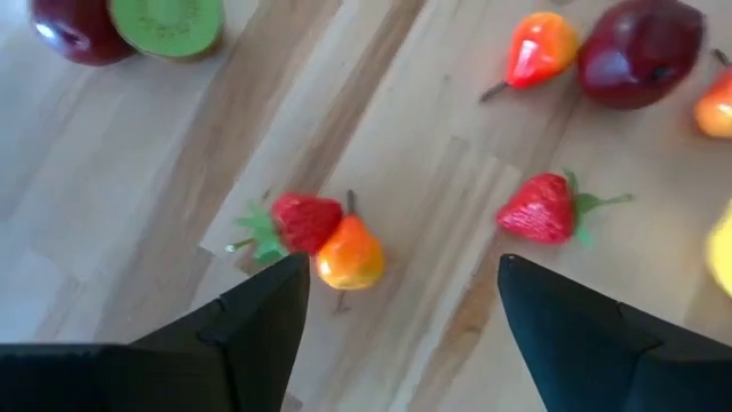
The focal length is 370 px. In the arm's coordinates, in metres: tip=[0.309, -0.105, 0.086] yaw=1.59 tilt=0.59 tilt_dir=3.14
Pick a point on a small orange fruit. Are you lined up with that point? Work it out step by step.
Small orange fruit: pixel (350, 256)
Going straight down, the gripper lands at: (387, 284)
Gap right in the image ~ -0.017 m
Gap up in the image ~ 0.010 m
Image right, in the arm's axes = (cos(yaw), sin(yaw)) = (cos(1.59), sin(1.59)) = (-0.019, 1.000)
Image up, in the arm's axes = (-sin(yaw), cos(yaw)) = (-1.000, -0.019)
Move = gap right * image right + gap up * image up = -0.017 * (-0.019, 1.000) + 0.010 * (-1.000, -0.019) = (-0.010, -0.017) m
Goal = tip + move = (0.309, -0.105) + (-0.010, -0.017) = (0.299, -0.122) m
Length of the move = sqrt((-0.010)**2 + (-0.017)**2) = 0.01972 m
Lined up (within 0.02 m)? 0.01972 < 0.02, so yes
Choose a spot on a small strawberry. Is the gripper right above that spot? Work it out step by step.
Small strawberry: pixel (300, 220)
Going straight down, the gripper lands at: (387, 284)
Gap right in the image ~ -0.039 m
Gap up in the image ~ 0.027 m
Image right, in the arm's axes = (cos(yaw), sin(yaw)) = (cos(1.59), sin(1.59)) = (-0.019, 1.000)
Image up, in the arm's axes = (-sin(yaw), cos(yaw)) = (-1.000, -0.019)
Move = gap right * image right + gap up * image up = -0.039 * (-0.019, 1.000) + 0.027 * (-1.000, -0.019) = (-0.026, -0.040) m
Goal = tip + move = (0.309, -0.105) + (-0.026, -0.040) = (0.283, -0.145) m
Length of the move = sqrt((-0.026)**2 + (-0.040)**2) = 0.048 m
Lined up (within 0.02 m)? 0.048 >= 0.02, so no
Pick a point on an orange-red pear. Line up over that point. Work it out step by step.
Orange-red pear: pixel (538, 48)
Going straight down, the gripper lands at: (387, 284)
Gap right in the image ~ 0.072 m
Gap up in the image ~ 0.109 m
Image right, in the arm's axes = (cos(yaw), sin(yaw)) = (cos(1.59), sin(1.59)) = (-0.019, 1.000)
Image up, in the arm's axes = (-sin(yaw), cos(yaw)) = (-1.000, -0.019)
Move = gap right * image right + gap up * image up = 0.072 * (-0.019, 1.000) + 0.109 * (-1.000, -0.019) = (-0.110, 0.070) m
Goal = tip + move = (0.309, -0.105) + (-0.110, 0.070) = (0.199, -0.035) m
Length of the move = sqrt((-0.110)**2 + 0.070**2) = 0.130 m
Lined up before the move (within 0.02 m)? 0.130 >= 0.02, so no
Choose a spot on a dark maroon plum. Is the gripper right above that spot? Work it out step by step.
Dark maroon plum: pixel (641, 48)
Going straight down, the gripper lands at: (387, 284)
Gap right in the image ~ 0.105 m
Gap up in the image ~ 0.093 m
Image right, in the arm's axes = (cos(yaw), sin(yaw)) = (cos(1.59), sin(1.59)) = (-0.019, 1.000)
Image up, in the arm's axes = (-sin(yaw), cos(yaw)) = (-1.000, -0.019)
Move = gap right * image right + gap up * image up = 0.105 * (-0.019, 1.000) + 0.093 * (-1.000, -0.019) = (-0.095, 0.103) m
Goal = tip + move = (0.309, -0.105) + (-0.095, 0.103) = (0.214, -0.002) m
Length of the move = sqrt((-0.095)**2 + 0.103**2) = 0.140 m
Lined up (within 0.02 m)? 0.140 >= 0.02, so no
